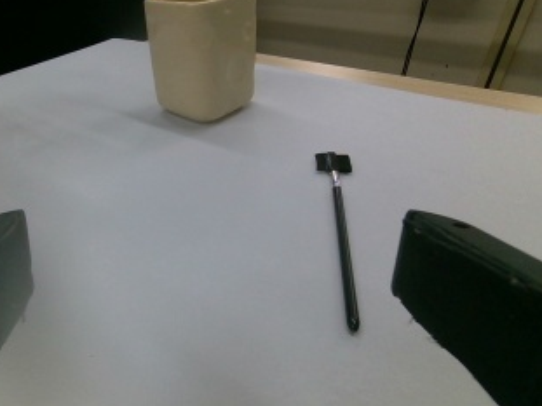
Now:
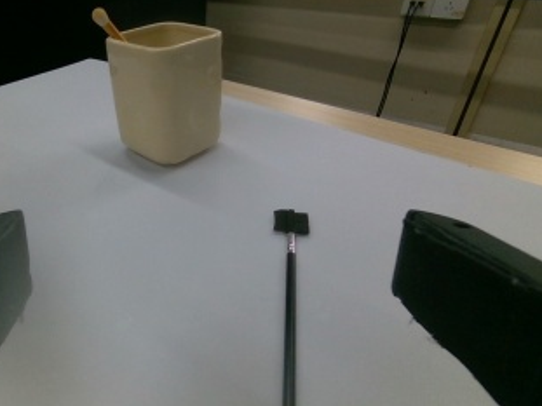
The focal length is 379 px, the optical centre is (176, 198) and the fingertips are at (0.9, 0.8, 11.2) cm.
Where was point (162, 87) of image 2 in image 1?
[202, 41]
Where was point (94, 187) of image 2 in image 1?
[136, 143]
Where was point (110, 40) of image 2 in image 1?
[148, 1]
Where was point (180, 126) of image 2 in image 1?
[218, 81]
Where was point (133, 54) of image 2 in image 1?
[172, 11]
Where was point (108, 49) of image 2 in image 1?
[147, 10]
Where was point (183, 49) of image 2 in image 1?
[222, 3]
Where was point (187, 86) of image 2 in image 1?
[224, 40]
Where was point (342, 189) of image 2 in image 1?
[379, 134]
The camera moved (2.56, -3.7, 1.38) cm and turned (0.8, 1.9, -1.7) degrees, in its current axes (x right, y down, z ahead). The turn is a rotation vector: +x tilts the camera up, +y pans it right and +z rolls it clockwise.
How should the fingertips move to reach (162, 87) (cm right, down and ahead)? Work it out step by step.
In image 1: (202, 41)
Lens distortion: small
With the camera's turn undone = (202, 41) rotated by (-0.8, -1.9, 1.7) degrees = (194, 48)
Shift in y = 48 - 87 = -39 px
Pixels from centre = 48 - 198 = -150 px
Depth = (focal length * move down - pixels from centre * move ahead) / shift = (379 * (-3.7) - (-150) * 1.38) / (-39) = (-1402.3 - (-207)) / (-39) = -1195.3 / (-39) = 30.6 cm
Right of the camera = (x - centre x) * depth / focal length = (162 - 176) * 30.6 / 379 = -1.1 cm
Down from the camera = (y - centre y) * depth / focal length = (87 - 198) * 30.6 / 379 = -9.0 cm
From the fingertips = (right, down, depth) - fingertips = (-1.1, -9.0, 30.6) - (0.9, 0.8, 11.2) = (-2.0, -9.8, 19.4) cm
Would closing now pinch that exact spot? no
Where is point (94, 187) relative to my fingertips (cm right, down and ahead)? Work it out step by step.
In image 1: (136, 143)
Lens distortion: small
With the camera's turn undone = (136, 143) rotated by (-0.8, -1.9, 1.7) degrees = (125, 147)
Shift in y = 147 - 187 = -40 px
Pixels from centre = 147 - 198 = -51 px
Depth = (focal length * move down - pixels from centre * move ahead) / shift = (379 * (-3.7) - (-51) * 1.38) / (-40) = (-1402.3 - (-70.38)) / (-40) = -1331.92 / (-40) = 33.3 cm
Right of the camera = (x - centre x) * depth / focal length = (94 - 176) * 33.3 / 379 = -7.2 cm
Down from the camera = (y - centre y) * depth / focal length = (187 - 198) * 33.3 / 379 = -1.0 cm
From the fingertips = (right, down, depth) - fingertips = (-7.2, -1.0, 33.3) - (0.9, 0.8, 11.2) = (-8.1, -1.8, 22.1) cm
Would closing now pinch that exact spot? no
